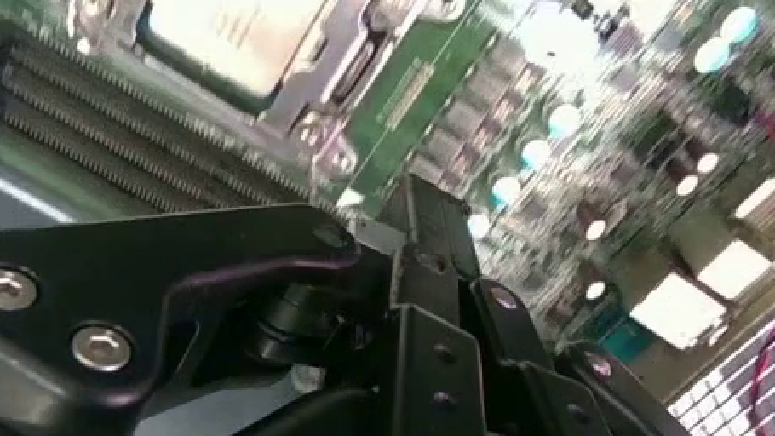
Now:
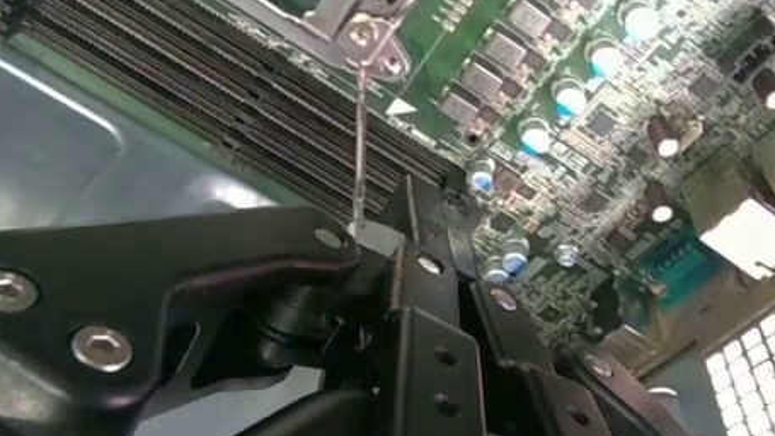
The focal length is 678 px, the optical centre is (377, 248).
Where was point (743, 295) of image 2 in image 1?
[672, 364]
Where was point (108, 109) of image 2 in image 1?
[66, 205]
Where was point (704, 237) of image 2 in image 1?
[633, 312]
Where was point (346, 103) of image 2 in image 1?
[298, 196]
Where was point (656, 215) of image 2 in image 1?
[590, 292]
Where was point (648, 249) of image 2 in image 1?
[585, 324]
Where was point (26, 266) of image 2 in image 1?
on the gripper
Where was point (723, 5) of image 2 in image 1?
[633, 104]
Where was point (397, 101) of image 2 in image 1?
[347, 192]
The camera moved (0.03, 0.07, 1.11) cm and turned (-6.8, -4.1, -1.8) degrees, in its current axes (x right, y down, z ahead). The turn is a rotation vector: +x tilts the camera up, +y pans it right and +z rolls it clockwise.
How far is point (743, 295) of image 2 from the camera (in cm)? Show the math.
Same point in image 1: (672, 364)
Lens distortion: small
Without the rotation = (672, 364) rotated by (6.8, 4.1, 1.8) degrees = (724, 295)
Shift in x = 724 - 743 = -19 px
Pixels from centre = 724 - 377 = 347 px
Depth = (focal length × move right - pixels from centre × move ahead) / shift = (678 × 0.03 - 347 × 1.11) / (-19) = (20.34 - 385.17) / (-19) = -364.83 / (-19) = 19.2 cm
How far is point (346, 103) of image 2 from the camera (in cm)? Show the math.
Same point in image 1: (298, 196)
Lens distortion: small
Without the rotation = (298, 196) rotated by (6.8, 4.1, 1.8) degrees = (349, 113)
Shift in y = 113 - 103 = 10 px
Pixels from centre = 113 - 248 = -135 px
Depth = (focal length × move down - pixels from centre × move ahead) / shift = (678 × 0.07 - (-135) × 1.11) / 10 = (47.46 - (-149.85)) / 10 = 197.31 / 10 = 19.7 cm
